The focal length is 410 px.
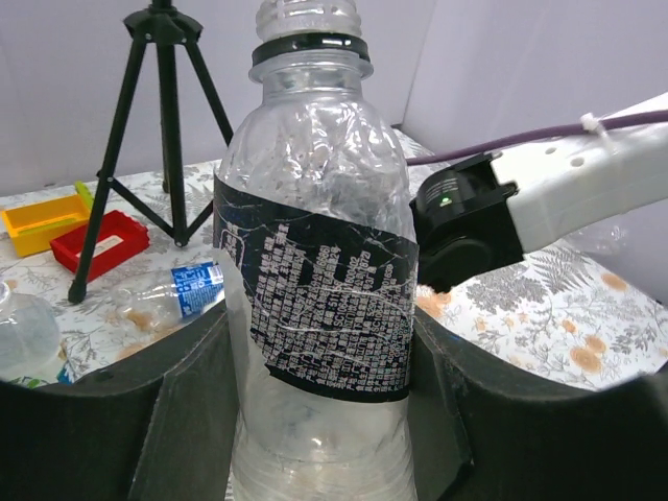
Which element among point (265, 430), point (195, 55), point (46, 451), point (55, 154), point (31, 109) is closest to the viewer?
point (46, 451)

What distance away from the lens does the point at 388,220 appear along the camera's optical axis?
0.093 metres

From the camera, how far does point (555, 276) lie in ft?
2.185

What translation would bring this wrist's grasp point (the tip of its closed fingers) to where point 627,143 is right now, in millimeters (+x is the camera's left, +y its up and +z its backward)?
(-180, 83, -89)

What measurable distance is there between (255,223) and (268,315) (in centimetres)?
2.1

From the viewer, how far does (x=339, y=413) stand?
0.095 m

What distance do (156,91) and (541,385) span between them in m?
0.716

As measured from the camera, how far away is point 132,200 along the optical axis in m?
0.481

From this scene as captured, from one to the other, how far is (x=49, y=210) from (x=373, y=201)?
2.037ft

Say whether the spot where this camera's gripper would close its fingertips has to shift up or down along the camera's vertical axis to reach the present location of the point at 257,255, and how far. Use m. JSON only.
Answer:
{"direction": "up", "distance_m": 0.018}

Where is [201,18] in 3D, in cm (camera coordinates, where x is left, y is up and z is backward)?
(19.1, 36.4, -62.6)

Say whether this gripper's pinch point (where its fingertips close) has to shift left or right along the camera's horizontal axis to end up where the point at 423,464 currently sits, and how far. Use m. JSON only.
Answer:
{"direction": "right", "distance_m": 0.026}

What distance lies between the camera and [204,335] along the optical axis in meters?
0.101

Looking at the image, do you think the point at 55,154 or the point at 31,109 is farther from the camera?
the point at 55,154

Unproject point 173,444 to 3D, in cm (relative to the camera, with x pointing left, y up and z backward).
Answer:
(2.8, -3.5, -7.5)

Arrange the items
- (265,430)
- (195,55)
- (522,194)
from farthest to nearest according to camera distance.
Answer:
1. (195,55)
2. (522,194)
3. (265,430)

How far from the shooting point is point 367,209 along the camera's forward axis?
0.298 feet

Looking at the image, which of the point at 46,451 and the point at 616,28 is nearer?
the point at 46,451

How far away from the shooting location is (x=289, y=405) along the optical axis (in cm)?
9.6

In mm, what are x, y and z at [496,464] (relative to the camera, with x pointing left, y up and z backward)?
(-26, -32, -61)

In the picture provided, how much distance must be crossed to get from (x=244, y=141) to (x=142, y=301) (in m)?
0.458

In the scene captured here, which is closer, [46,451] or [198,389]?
[46,451]

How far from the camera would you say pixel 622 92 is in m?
0.657

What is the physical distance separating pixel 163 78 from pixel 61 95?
26.7 cm

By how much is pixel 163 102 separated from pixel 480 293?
1.606 feet

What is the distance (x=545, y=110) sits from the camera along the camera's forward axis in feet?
2.488

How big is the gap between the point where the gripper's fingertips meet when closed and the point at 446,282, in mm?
161
